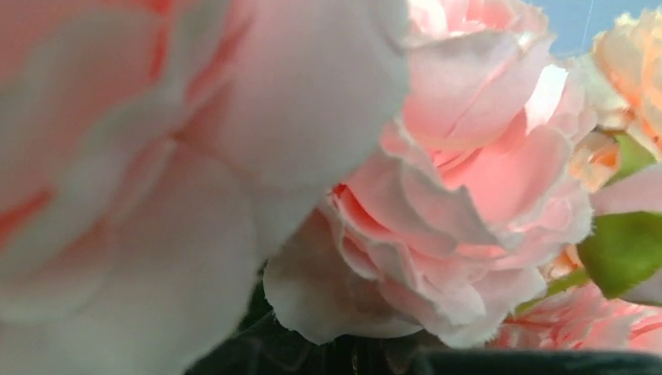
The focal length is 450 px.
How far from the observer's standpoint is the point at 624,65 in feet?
0.38

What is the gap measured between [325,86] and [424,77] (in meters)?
0.02

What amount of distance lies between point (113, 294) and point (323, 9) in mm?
43

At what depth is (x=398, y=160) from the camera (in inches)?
2.54

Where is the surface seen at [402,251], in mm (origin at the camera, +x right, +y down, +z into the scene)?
(11, 10, 70)

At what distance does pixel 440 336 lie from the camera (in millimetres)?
74

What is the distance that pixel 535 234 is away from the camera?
74mm

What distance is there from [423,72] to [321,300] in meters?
0.04

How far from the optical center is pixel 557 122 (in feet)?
0.25

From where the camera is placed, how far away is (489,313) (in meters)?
0.07

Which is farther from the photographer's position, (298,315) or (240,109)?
(298,315)

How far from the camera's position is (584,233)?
0.08 m

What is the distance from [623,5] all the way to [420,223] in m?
0.56

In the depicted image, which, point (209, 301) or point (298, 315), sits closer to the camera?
point (209, 301)

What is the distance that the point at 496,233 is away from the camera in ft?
0.23

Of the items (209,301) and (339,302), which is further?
(339,302)

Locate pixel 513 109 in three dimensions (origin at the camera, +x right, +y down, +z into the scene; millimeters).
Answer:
(30, -13, 72)

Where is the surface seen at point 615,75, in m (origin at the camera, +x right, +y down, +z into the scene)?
(0.077, -0.030, 0.117)

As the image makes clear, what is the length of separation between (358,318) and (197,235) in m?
0.04

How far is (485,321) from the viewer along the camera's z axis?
7.5cm
